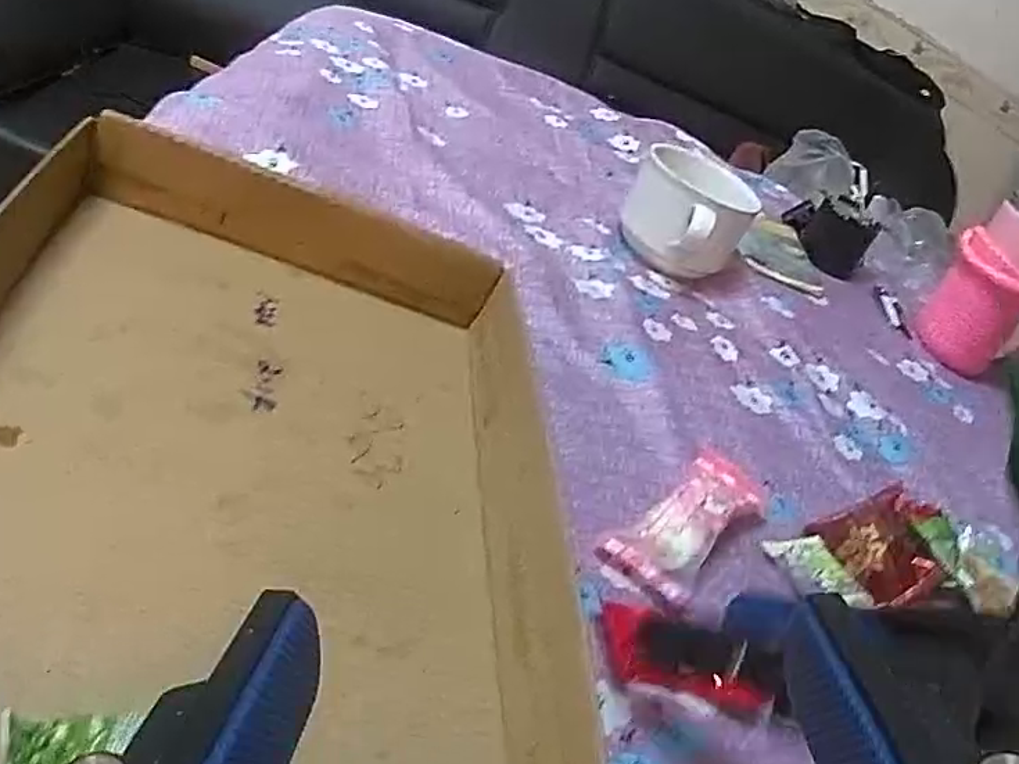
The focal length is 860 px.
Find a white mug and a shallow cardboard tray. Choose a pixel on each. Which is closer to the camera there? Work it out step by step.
White mug: pixel (688, 207), depth ≈ 51.4 cm
Shallow cardboard tray: pixel (187, 383), depth ≈ 27.8 cm
Depths: 27.8 < 51.4
Answer: shallow cardboard tray
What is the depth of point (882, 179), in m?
1.665
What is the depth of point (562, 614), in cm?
24.5
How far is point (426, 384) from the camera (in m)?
0.348
